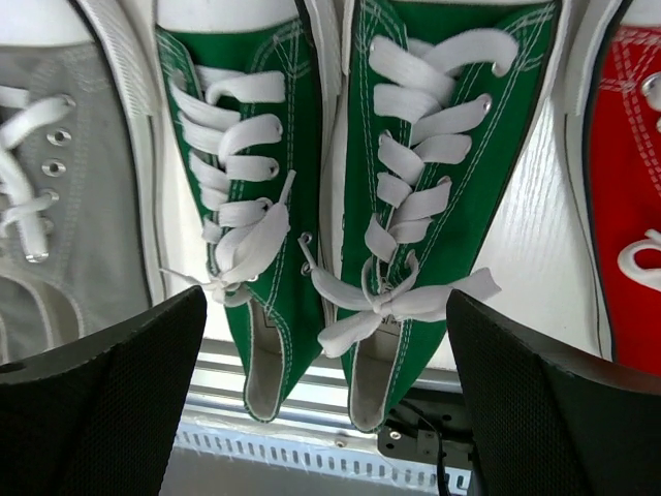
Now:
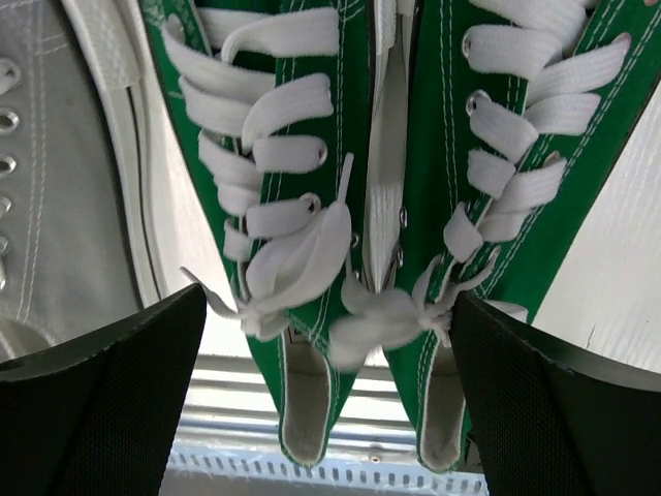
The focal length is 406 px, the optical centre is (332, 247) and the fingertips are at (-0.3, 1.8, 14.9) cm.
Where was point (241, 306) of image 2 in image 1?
[212, 277]
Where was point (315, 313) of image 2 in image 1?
[268, 288]
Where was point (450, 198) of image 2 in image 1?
[372, 210]
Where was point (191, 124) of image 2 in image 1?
[185, 144]
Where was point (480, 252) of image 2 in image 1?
[398, 253]
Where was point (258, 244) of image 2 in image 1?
[225, 231]
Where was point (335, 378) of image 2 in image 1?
[287, 347]
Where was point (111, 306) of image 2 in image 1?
[123, 281]
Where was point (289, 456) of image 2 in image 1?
[251, 412]
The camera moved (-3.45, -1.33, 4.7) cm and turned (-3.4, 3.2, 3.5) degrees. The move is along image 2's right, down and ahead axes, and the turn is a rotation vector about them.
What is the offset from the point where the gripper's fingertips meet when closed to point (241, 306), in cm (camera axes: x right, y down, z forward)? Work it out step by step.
Same point in image 1: (212, 277)
Lens distortion: small
Without the rotation = (212, 277) rotated by (3.4, -3.2, -3.5) degrees = (189, 261)
Disparity in x = 189 - 241 = -52 px
Pixels from centre = 189 - 332 = -143 px
Depth = (focal length * move right - pixels from centre * move ahead) / disparity = (406 * (-3.45) - (-143) * 4.7) / (-52) = (-1400.7 - (-672.1)) / (-52) = -728.6 / (-52) = 14.0 cm
Right of the camera = (x - centre x) * depth / focal length = (241 - 332) * 14.0 / 406 = -3.1 cm
Down from the camera = (y - centre y) * depth / focal length = (306 - 247) * 14.0 / 406 = 2.0 cm
Offset = (right, down, depth) - fingertips = (-3.1, 2.0, 14.0) - (-0.3, 1.8, 14.9) = (-2.8, 0.2, -0.9) cm
Between the fingers? maybe
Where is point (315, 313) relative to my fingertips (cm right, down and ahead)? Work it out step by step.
Same point in image 1: (268, 288)
Lens distortion: small
Without the rotation = (268, 288) rotated by (3.4, -3.2, -3.5) degrees = (247, 269)
Disparity in x = 247 - 315 = -68 px
Pixels from centre = 247 - 332 = -85 px
Depth = (focal length * move right - pixels from centre * move ahead) / disparity = (406 * (-3.45) - (-85) * 4.7) / (-68) = (-1400.7 - (-399.5)) / (-68) = -1001.2 / (-68) = 14.7 cm
Right of the camera = (x - centre x) * depth / focal length = (315 - 332) * 14.7 / 406 = -0.6 cm
Down from the camera = (y - centre y) * depth / focal length = (313 - 247) * 14.7 / 406 = 2.4 cm
Offset = (right, down, depth) - fingertips = (-0.6, 2.4, 14.7) - (-0.3, 1.8, 14.9) = (-0.3, 0.6, -0.2) cm
Between the fingers? yes
